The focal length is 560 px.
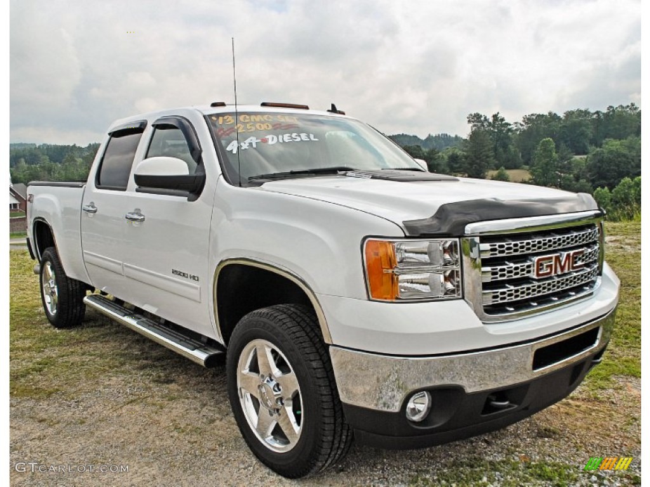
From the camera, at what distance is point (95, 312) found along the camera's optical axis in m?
6.26

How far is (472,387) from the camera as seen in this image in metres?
2.25

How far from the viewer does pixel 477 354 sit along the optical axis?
7.32ft

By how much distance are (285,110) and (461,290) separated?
2248 millimetres

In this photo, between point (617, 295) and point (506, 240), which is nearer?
point (506, 240)

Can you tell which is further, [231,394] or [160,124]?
[160,124]

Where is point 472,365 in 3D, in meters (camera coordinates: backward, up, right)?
(-2.23, -0.48, 0.58)

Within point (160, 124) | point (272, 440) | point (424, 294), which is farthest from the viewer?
point (160, 124)

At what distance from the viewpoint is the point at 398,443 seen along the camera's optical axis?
2.32 m

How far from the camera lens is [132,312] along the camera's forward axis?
4.41 m

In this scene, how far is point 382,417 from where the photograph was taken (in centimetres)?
227

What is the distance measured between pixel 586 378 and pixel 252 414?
2359mm

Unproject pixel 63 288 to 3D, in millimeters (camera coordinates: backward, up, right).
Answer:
(-5402, -428, -2498)

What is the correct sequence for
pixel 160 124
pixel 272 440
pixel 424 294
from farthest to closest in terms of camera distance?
pixel 160 124, pixel 272 440, pixel 424 294

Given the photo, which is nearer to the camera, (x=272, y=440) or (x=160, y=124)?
(x=272, y=440)

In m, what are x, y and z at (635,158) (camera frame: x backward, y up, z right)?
(-15.67, 2.37, 8.62)

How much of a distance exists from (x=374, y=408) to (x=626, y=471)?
1436mm

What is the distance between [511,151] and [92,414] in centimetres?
824

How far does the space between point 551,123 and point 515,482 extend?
17385 mm

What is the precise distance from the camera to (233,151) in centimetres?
336

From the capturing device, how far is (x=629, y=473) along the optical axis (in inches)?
108

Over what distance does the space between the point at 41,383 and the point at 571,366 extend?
3607 millimetres

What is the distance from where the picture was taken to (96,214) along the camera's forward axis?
4.50 m
